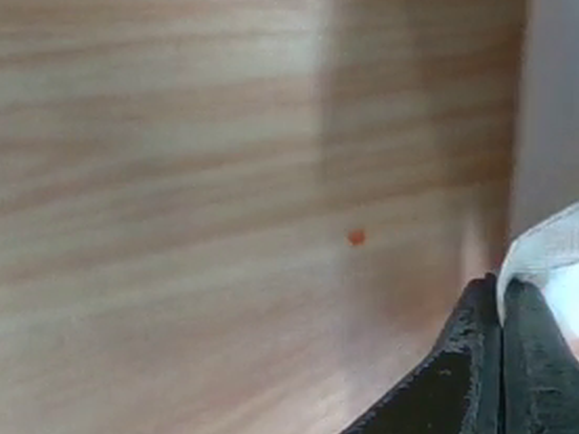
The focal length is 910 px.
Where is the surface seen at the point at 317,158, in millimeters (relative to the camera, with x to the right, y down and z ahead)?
(5, -9, 141)

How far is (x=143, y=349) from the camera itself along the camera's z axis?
0.15 m

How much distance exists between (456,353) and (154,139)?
0.172 feet

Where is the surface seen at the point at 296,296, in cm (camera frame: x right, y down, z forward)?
(0.2, 1.3, 15.2)

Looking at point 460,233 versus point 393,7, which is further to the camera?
point 460,233

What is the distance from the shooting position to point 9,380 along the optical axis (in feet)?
0.48

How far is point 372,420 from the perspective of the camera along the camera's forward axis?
93 mm

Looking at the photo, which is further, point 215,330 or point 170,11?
point 215,330

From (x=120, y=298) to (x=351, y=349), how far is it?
0.132 ft

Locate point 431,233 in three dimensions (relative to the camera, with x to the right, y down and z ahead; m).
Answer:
(0.024, 0.003, 0.154)

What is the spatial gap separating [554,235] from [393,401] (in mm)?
47

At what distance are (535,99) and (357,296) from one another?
0.04m

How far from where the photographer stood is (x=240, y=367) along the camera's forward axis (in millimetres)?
156

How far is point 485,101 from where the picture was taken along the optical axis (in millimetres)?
144

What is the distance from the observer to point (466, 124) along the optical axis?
145mm

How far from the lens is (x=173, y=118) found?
0.434 ft

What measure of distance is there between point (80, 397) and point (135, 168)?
0.04 metres

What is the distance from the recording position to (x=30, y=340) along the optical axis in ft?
0.47

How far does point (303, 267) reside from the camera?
150 mm
